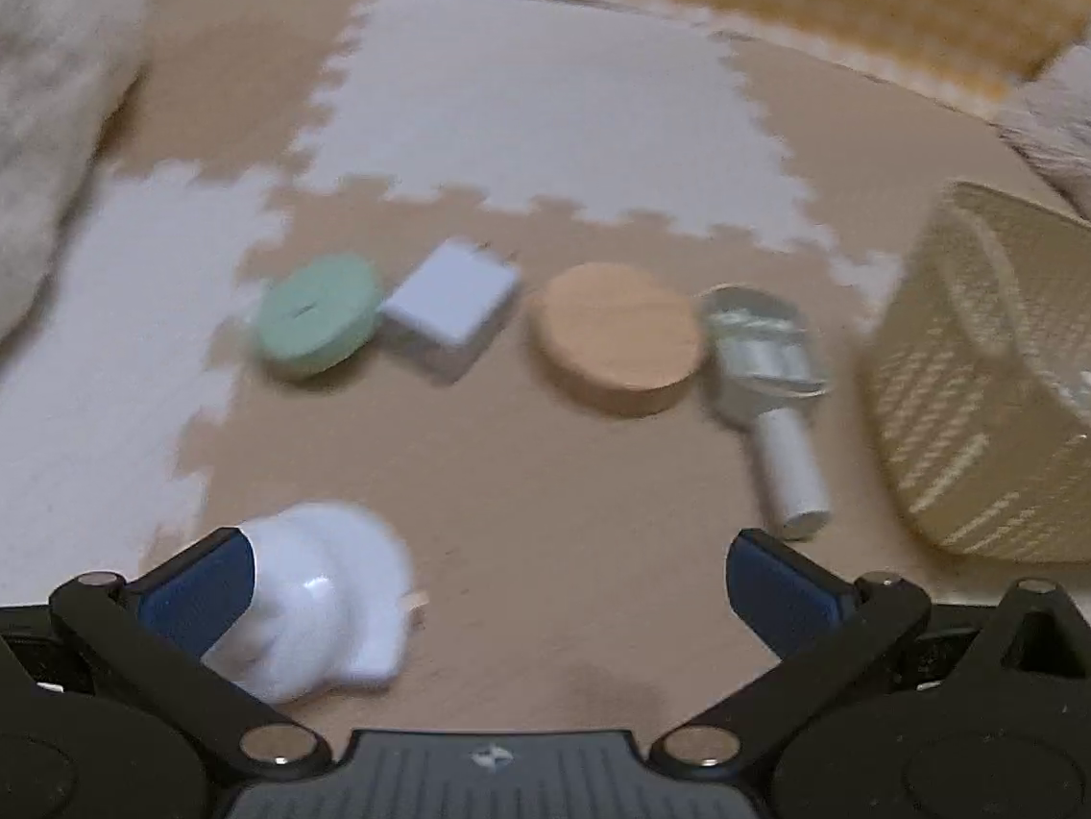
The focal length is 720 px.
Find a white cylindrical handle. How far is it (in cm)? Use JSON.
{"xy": [789, 473], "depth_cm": 23.8}
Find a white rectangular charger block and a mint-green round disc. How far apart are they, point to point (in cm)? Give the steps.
White rectangular charger block: at (452, 307), depth: about 26.0 cm
Mint-green round disc: at (316, 316), depth: about 24.8 cm
Offset in the image plane: about 4.8 cm
Depth offset = 26.0 - 24.8 = 1.2 cm
Distance = sqrt(offset in the image plane^2 + depth offset^2) = sqrt(4.8^2 + 1.2^2) = 4.9 cm
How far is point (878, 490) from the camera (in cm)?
25.9
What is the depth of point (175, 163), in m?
0.331
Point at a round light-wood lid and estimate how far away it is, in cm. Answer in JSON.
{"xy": [618, 337], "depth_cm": 27.1}
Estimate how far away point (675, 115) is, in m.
0.432
